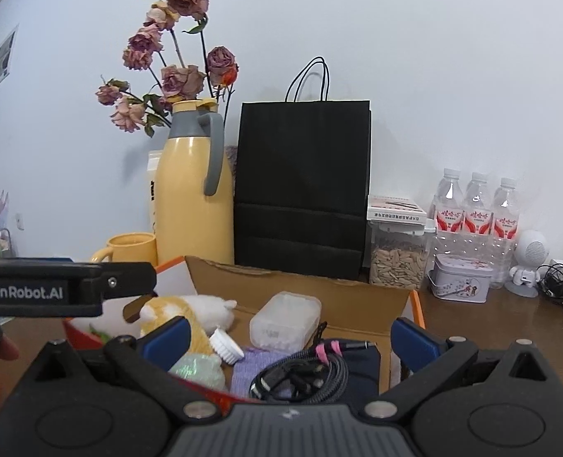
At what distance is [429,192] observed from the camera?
57.7cm

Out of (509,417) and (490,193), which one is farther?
(490,193)

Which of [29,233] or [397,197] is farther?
[29,233]

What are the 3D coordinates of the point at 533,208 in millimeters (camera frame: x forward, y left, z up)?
(494, -537, 54)

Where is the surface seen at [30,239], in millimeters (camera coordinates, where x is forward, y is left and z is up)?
(1126, 1219, -29)

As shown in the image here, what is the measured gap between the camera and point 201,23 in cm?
40.3

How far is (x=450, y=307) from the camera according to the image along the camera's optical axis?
1.453 ft

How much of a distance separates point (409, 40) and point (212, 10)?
49.4 centimetres

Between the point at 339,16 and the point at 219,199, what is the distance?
486 millimetres

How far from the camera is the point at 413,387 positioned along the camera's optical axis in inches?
2.38

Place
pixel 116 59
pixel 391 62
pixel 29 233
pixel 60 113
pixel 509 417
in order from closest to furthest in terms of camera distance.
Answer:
pixel 509 417 → pixel 391 62 → pixel 116 59 → pixel 60 113 → pixel 29 233

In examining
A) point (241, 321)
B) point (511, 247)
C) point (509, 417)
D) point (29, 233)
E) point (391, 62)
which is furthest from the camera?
point (29, 233)

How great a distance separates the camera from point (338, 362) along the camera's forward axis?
238 mm

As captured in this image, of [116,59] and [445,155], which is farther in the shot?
[116,59]

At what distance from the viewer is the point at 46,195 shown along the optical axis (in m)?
1.01

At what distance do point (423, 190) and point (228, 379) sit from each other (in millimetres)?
514

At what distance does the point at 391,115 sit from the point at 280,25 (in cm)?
33.0

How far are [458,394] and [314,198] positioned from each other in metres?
0.50

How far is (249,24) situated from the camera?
2.049 ft

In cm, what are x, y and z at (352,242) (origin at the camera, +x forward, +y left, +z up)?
(53.0, -12.5, -2.3)

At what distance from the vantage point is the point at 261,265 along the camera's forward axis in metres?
0.60

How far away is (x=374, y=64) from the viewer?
1.833 feet

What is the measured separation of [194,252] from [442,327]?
0.40 metres
